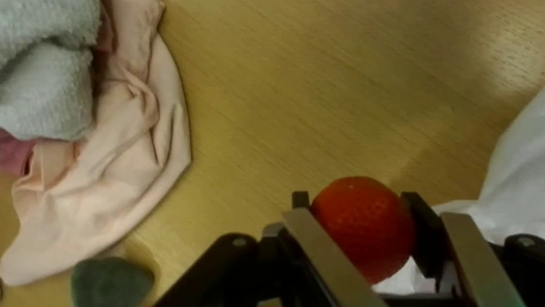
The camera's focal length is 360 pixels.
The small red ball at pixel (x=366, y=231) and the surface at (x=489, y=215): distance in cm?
8.7
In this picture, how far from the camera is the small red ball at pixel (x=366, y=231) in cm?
12.6
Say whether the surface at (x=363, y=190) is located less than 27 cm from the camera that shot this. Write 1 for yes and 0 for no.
1
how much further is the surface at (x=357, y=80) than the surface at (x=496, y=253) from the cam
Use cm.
14.5
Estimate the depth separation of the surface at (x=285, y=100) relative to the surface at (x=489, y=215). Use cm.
11.2
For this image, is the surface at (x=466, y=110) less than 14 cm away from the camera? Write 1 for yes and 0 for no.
0
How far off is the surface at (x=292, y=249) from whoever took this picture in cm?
11.2
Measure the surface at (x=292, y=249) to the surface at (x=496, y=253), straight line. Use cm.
7.2
